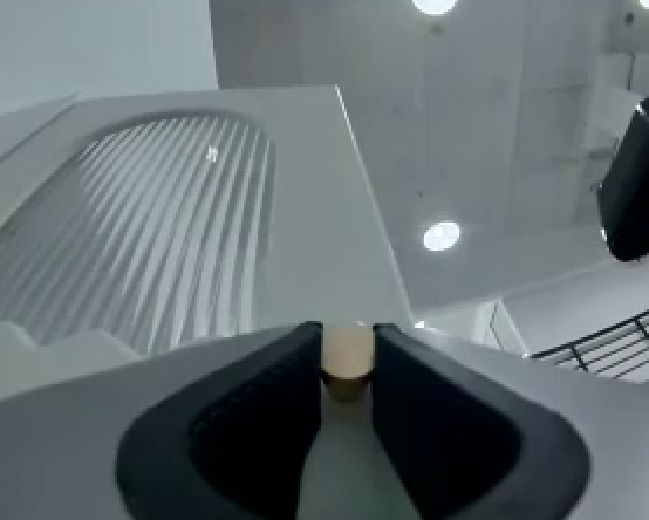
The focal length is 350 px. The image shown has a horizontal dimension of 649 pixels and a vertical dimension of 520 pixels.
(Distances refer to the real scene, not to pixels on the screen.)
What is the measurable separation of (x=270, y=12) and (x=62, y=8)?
385.6cm

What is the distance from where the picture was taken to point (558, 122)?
452.4cm

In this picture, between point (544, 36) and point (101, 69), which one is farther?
point (544, 36)

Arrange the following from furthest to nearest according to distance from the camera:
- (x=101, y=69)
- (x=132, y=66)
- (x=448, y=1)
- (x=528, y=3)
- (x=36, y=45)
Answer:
(x=528, y=3)
(x=448, y=1)
(x=132, y=66)
(x=101, y=69)
(x=36, y=45)

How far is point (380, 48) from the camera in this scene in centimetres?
383.1

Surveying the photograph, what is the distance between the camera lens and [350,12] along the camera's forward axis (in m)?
3.52

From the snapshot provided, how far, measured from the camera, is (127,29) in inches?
32.13

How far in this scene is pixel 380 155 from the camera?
493.6 centimetres

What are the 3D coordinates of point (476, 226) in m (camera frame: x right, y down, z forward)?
(2.602, -0.499, 5.805)

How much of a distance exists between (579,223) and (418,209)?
3.34 metres

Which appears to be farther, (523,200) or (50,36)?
(523,200)

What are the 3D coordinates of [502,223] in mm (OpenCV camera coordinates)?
(3093, -520, 5793)

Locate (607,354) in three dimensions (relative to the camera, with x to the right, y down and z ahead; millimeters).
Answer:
(4211, 1700, 4671)

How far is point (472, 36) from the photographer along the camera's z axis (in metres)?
3.68

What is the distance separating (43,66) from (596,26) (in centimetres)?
590.5

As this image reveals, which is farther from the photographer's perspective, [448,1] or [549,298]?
[549,298]

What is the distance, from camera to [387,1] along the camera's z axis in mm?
3413

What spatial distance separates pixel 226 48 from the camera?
3864 millimetres

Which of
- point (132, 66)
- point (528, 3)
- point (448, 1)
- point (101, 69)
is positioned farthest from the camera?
point (528, 3)

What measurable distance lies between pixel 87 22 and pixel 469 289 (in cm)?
666.0

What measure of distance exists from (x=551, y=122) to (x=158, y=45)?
5.53 metres

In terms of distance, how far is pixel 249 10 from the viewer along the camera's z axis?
3.52m

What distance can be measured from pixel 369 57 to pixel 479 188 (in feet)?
9.14
